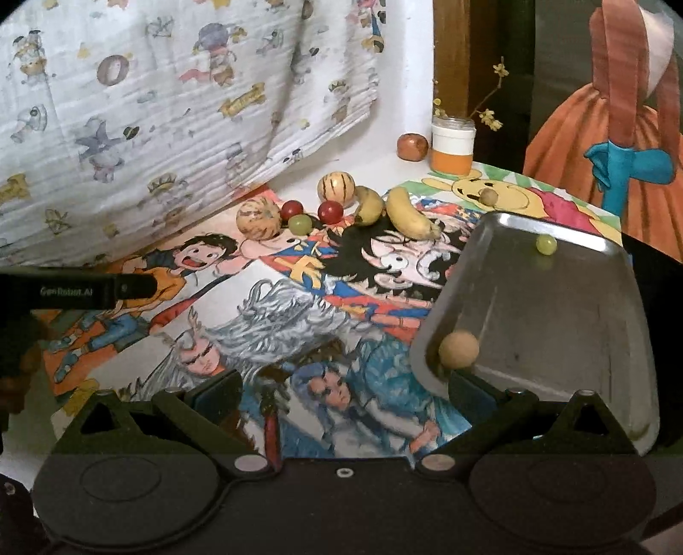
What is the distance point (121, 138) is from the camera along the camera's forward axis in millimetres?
245

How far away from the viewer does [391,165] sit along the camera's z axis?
590 millimetres

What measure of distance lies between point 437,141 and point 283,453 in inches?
21.84

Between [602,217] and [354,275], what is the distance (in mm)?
489

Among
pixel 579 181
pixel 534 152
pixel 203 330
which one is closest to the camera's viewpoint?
pixel 203 330

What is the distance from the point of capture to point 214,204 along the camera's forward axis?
382mm

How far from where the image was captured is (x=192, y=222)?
14.70 inches

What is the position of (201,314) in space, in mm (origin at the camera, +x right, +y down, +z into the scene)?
(-126, 18, 262)

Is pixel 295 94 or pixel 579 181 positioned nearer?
pixel 295 94

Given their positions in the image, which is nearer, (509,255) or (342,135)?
(509,255)

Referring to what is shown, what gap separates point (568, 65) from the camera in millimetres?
465

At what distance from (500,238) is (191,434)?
0.381 metres

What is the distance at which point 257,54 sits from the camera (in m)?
0.306

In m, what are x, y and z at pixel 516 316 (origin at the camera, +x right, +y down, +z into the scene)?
(0.150, 0.019, 0.249)

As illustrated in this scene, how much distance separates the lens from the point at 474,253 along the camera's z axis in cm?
31.2

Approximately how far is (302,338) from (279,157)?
302mm

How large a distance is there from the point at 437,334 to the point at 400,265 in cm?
10.9

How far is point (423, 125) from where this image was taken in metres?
0.629

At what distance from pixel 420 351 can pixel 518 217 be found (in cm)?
27.1

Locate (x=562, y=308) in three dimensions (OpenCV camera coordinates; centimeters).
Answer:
(20.5, 1.3, 25.0)

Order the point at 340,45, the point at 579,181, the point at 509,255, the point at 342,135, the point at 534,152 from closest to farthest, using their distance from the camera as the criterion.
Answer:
the point at 509,255, the point at 340,45, the point at 342,135, the point at 579,181, the point at 534,152

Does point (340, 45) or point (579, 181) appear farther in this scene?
point (579, 181)

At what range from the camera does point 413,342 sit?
22.5 centimetres
